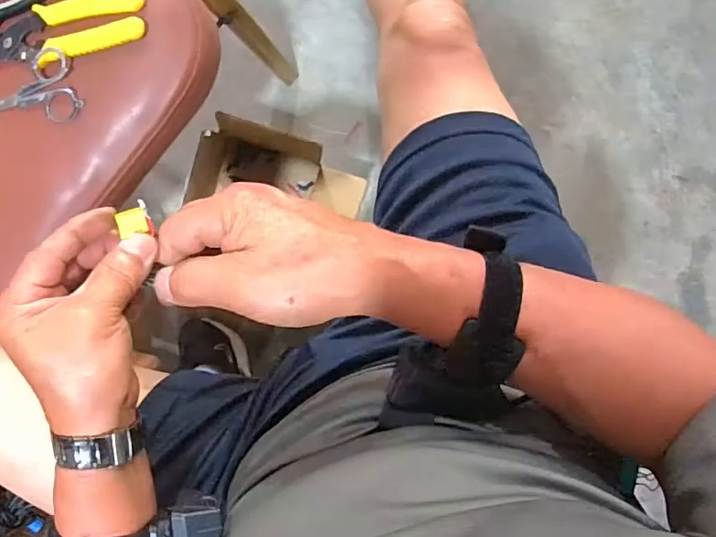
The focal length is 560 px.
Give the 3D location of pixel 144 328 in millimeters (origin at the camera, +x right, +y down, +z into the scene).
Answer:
(-360, 97, 897)

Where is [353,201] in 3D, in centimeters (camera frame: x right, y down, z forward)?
(-0.4, -8.5, 71.7)

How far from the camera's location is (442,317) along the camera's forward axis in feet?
0.911

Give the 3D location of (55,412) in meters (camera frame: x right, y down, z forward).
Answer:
(-0.158, 0.073, 0.257)

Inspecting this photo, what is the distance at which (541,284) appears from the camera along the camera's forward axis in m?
0.279

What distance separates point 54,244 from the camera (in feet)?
0.884

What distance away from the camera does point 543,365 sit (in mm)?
276

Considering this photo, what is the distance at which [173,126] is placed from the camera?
396mm

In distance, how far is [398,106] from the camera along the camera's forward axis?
1.744ft

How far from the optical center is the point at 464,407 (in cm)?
33.2

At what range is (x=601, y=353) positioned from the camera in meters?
0.266

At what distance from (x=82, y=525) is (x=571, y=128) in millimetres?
852

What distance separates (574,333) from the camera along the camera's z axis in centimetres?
27.0
